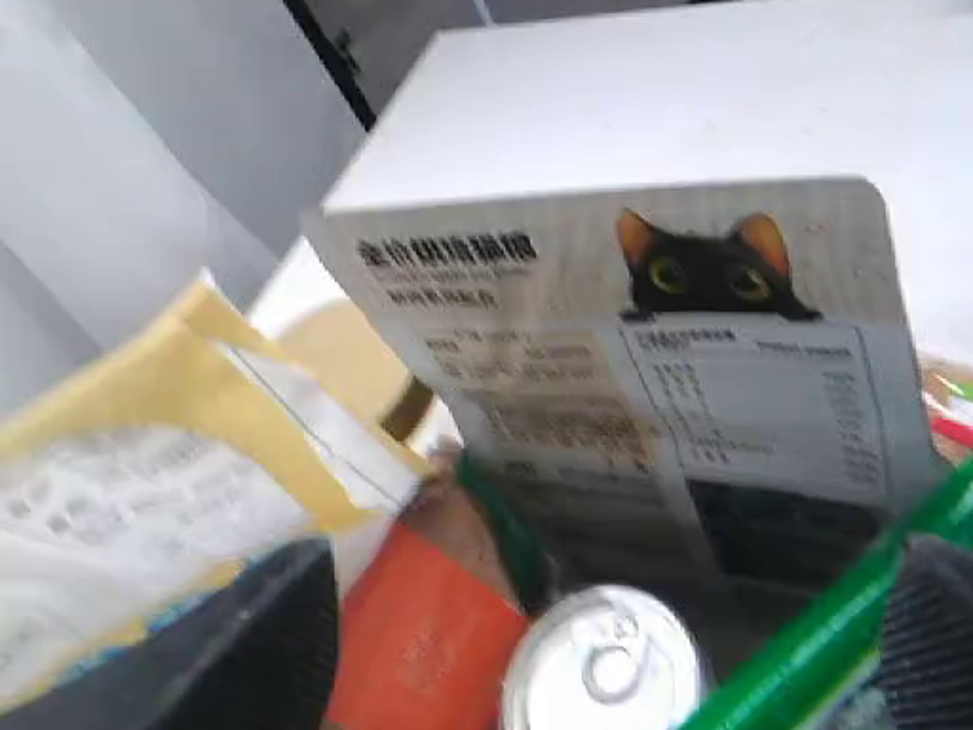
What move in the plane perpendicular to the gripper's axis makes the tool tip face the green seaweed snack bag at <816, 683> head-on? Use a full sentence.
The end effector points straight at the green seaweed snack bag at <816, 683> after shifting 2.3 inches right and 3.9 inches down.
Forward gap along the gripper's axis between gripper tips and the green seaweed snack bag at <816, 683>? Use a full sentence.
Along the tool axis, the green seaweed snack bag at <816, 683> sits beyond the tool tip by 4.7 inches.
